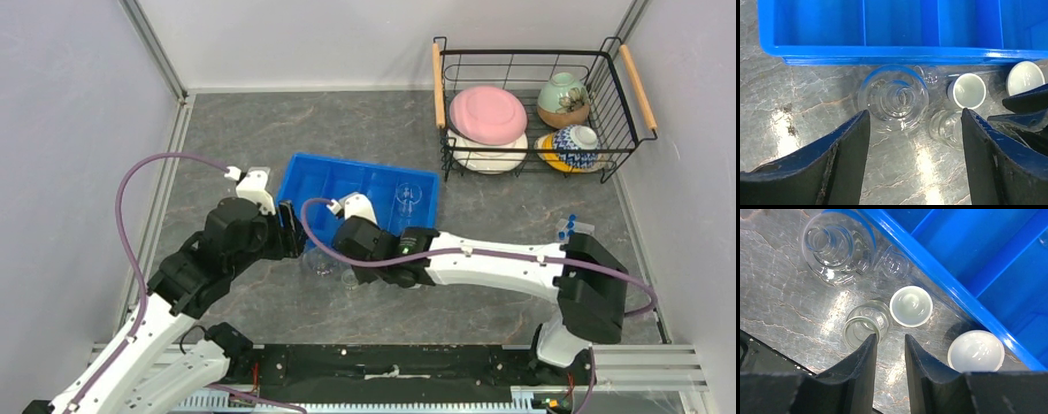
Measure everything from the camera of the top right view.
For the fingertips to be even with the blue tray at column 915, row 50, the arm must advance 11.4 cm.
